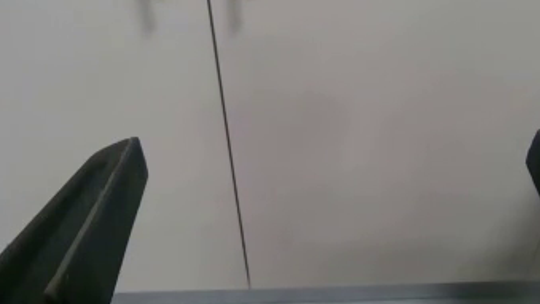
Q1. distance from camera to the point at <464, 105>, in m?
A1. It's about 0.524 m away.

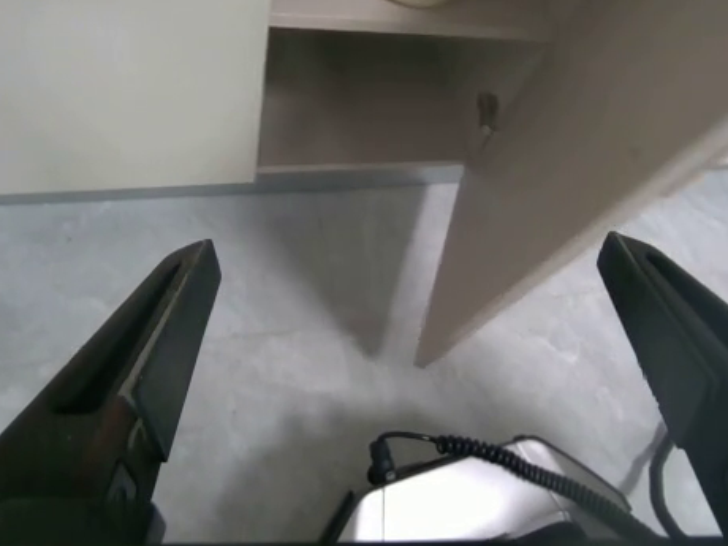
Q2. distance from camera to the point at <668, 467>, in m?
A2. It's about 0.884 m away.

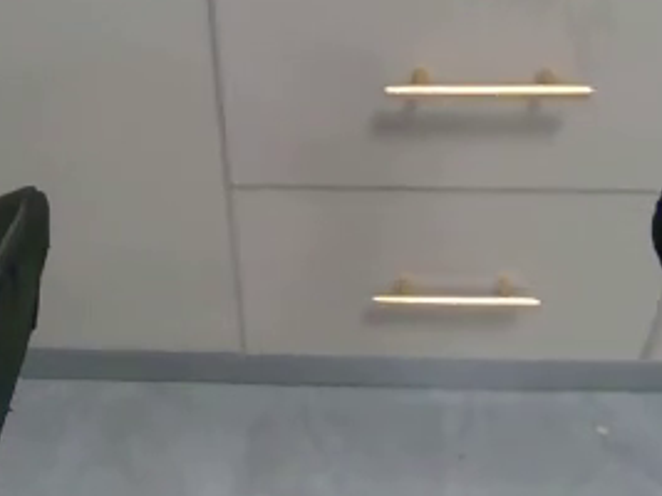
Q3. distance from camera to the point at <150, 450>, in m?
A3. It's about 0.836 m away.

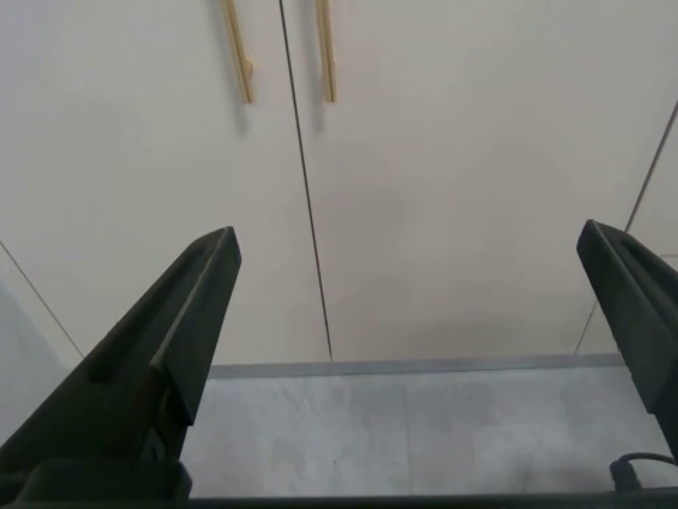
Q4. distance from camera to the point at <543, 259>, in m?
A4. It's about 0.578 m away.

